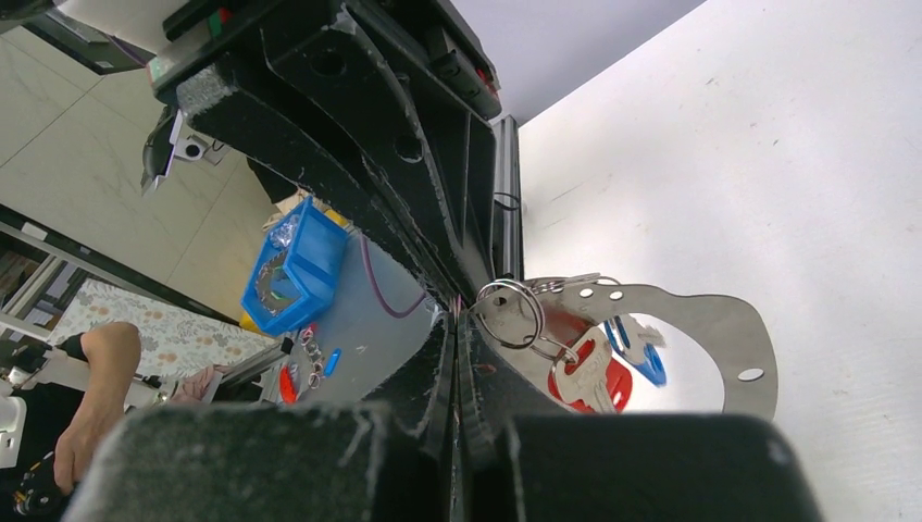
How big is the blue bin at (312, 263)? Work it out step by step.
True size ~ 25.5 cm
Edges: (273, 334), (321, 213)
Size in pixels = sqrt((321 - 273)**2 + (334 - 213)**2) = 130 px
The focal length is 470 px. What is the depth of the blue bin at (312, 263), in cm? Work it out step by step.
Distance from the camera = focal length * true size / size in pixels = 470 * 25.5 / 130 = 92.2 cm
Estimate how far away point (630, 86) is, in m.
0.60
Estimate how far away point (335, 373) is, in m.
0.72
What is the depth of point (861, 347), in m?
0.29
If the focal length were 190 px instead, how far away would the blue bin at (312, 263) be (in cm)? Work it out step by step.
Distance from the camera = focal length * true size / size in pixels = 190 * 25.5 / 130 = 37.3 cm
